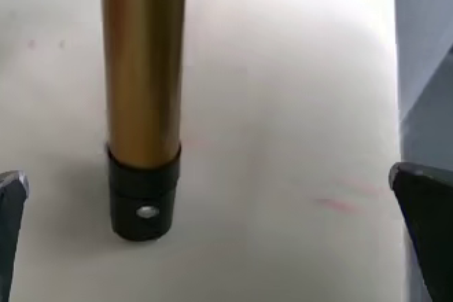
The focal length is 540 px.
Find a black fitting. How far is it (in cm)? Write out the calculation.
Position in the image: (142, 192)
Edges: (110, 194), (175, 194)
Apparent span = 175 − 110 = 65 px
Actual span ≈ 2.6 cm
Depth = focal length × actual span / apparent span = 540 × 2.6 / 65 = 21.6 cm
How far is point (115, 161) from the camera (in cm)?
20.1
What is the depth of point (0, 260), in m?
0.09
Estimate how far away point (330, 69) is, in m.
0.40
